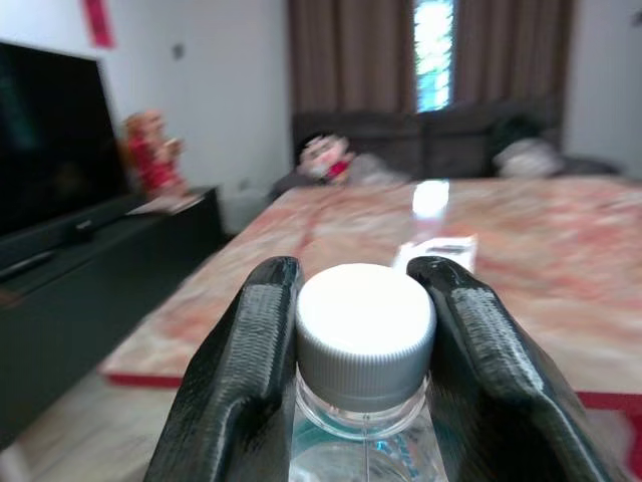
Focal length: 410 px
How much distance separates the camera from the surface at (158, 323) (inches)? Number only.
19.1
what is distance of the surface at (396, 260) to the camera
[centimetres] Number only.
60.2
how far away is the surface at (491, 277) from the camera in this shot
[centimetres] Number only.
52.7
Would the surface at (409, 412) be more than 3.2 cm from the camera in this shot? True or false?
true
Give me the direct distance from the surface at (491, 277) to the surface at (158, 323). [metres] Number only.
0.422
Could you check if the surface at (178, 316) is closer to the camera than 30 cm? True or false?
false
